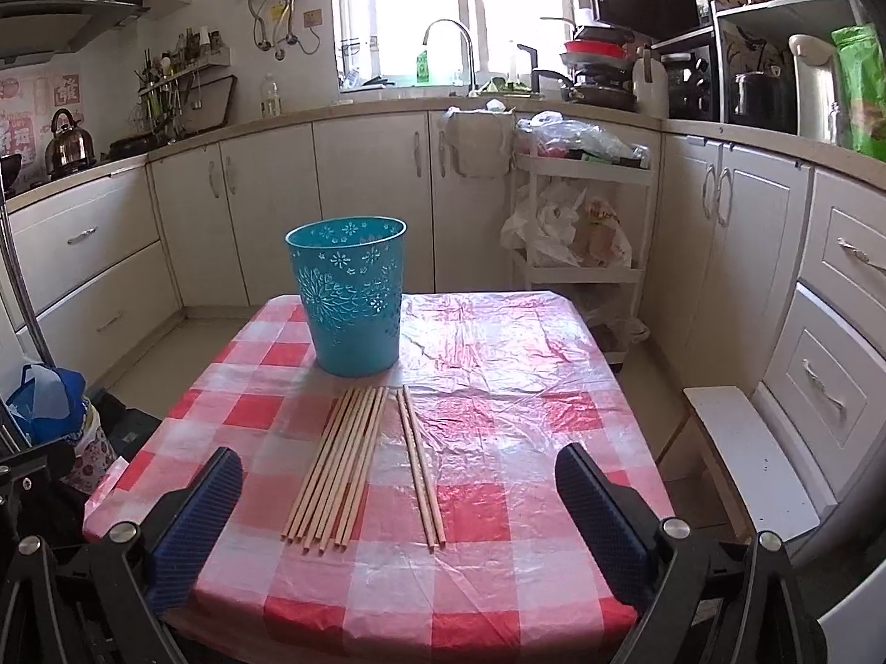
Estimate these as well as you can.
the blue basket physical width ... 0.11m
